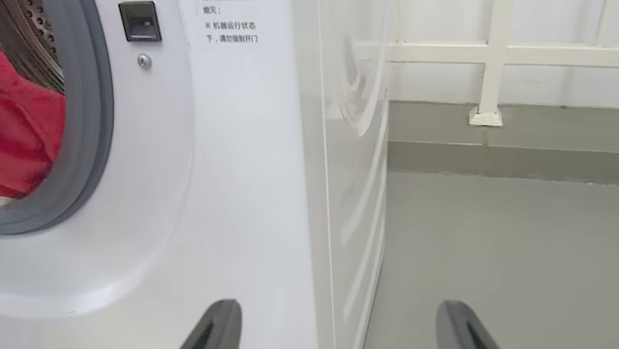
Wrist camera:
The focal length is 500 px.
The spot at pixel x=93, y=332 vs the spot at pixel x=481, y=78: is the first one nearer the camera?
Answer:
Yep.
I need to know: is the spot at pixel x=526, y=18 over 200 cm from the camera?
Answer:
Nope.
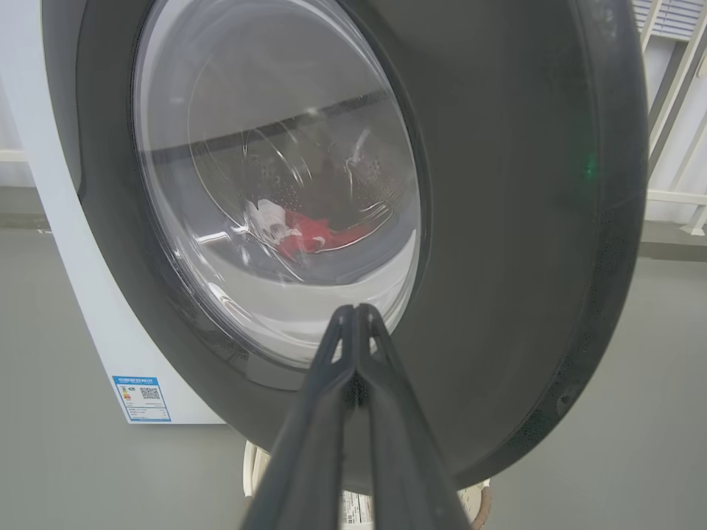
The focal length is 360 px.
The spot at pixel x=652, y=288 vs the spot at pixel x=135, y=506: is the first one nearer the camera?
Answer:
Nope.
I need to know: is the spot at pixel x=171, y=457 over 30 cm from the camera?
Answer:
Yep.
